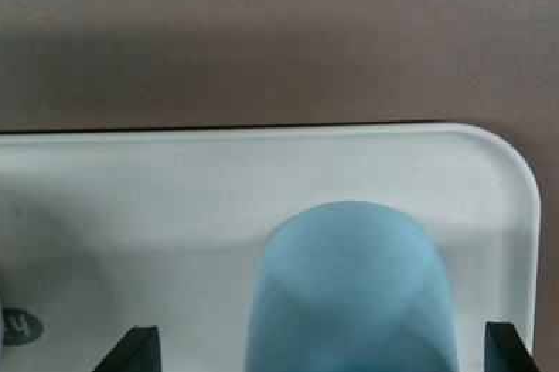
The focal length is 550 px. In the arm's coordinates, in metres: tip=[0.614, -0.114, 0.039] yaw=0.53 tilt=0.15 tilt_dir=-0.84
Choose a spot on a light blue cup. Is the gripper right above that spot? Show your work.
Light blue cup: at (350, 354)
Spot straight below the gripper: (325, 335)
Offset right in the image ≈ 0.007 m
Offset up in the image ≈ 0.017 m, ignoring height (the point only appears below the landing spot because of the viewpoint)
Image right, in the arm's axes = (cos(yaw), sin(yaw)) = (cos(0.53), sin(0.53)) = (0.863, 0.506)
Image up, in the arm's axes = (-sin(yaw), cos(yaw)) = (-0.506, 0.863)
Move = offset right × image right + offset up × image up = 0.007 × (0.863, 0.506) + 0.017 × (-0.506, 0.863) = (-0.003, 0.018) m
Target = tip + move = (0.614, -0.114) + (-0.003, 0.018) = (0.611, -0.096) m
Distance to move = √((-0.003)² + 0.018²) = 0.018 m
Lined up (within 0.02 m)? 0.018 < 0.02, so yes
